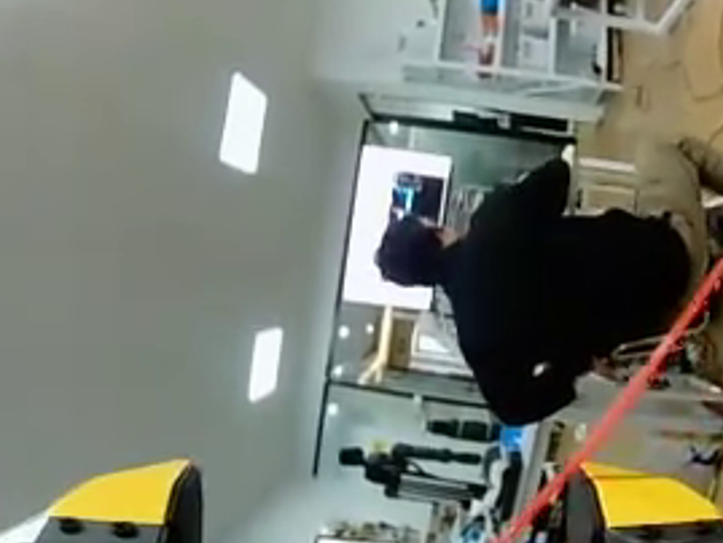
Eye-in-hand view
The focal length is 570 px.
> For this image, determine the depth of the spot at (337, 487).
5.75 m.
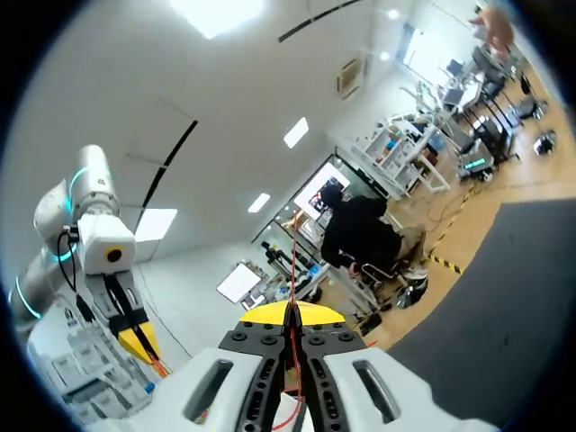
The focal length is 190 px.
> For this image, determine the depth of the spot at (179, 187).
2.11 m.
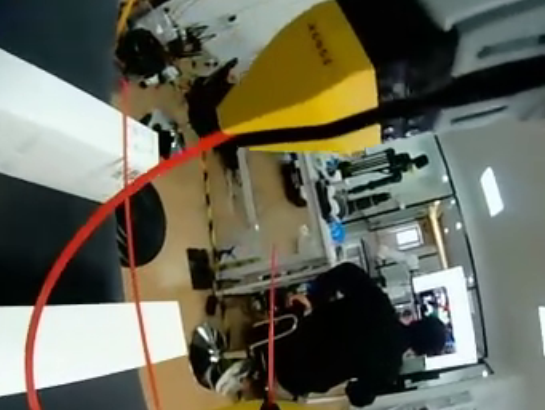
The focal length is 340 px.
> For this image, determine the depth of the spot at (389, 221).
5.57 m.
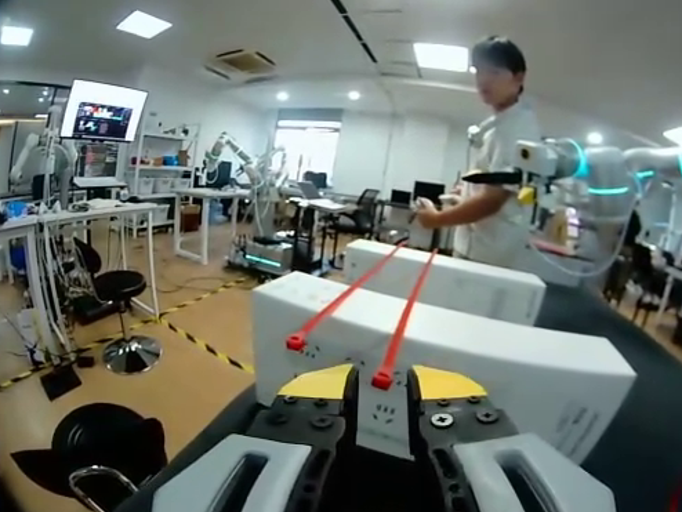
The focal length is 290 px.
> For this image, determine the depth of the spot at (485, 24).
1.75 m.
